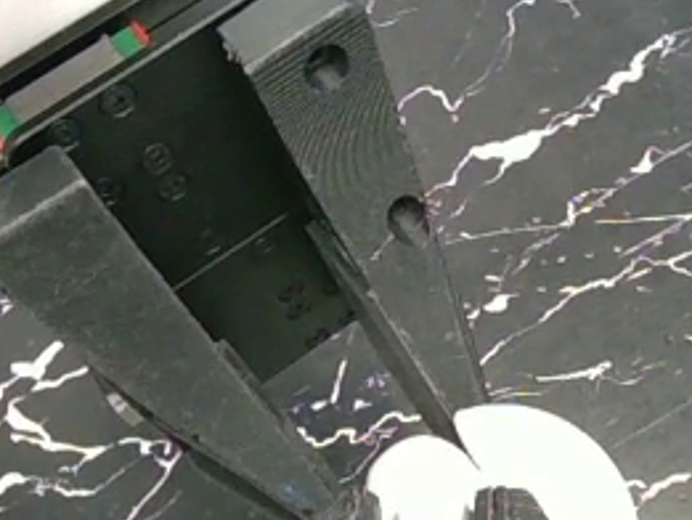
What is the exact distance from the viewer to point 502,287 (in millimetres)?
396

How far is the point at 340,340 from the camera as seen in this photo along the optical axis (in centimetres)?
39.7

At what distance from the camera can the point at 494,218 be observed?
41.0 cm

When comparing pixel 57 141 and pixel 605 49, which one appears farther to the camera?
pixel 605 49

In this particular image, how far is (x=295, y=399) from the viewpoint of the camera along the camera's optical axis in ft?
1.279

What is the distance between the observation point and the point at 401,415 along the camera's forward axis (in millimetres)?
379

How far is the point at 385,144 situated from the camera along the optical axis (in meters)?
0.185

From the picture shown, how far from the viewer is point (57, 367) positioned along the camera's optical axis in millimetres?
413

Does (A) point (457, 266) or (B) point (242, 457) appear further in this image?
(A) point (457, 266)

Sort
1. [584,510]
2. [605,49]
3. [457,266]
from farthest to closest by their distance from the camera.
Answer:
[605,49] → [457,266] → [584,510]

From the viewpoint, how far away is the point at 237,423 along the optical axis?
0.191 metres

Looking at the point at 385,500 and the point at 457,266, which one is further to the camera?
the point at 457,266

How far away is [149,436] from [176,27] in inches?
9.59

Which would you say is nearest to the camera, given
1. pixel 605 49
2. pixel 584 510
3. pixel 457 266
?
pixel 584 510

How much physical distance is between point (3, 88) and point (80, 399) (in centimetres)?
24.5

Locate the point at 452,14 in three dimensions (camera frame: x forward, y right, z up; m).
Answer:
(0.458, 0.046, 0.103)

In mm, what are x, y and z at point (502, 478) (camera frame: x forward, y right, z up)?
(183, 28, -39)

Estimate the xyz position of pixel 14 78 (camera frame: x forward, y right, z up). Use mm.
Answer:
(177, -51, 28)

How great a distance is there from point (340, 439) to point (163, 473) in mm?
66

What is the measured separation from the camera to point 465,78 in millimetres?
442

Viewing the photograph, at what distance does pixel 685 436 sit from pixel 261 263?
0.203 metres

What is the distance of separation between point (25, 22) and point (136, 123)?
0.072 ft
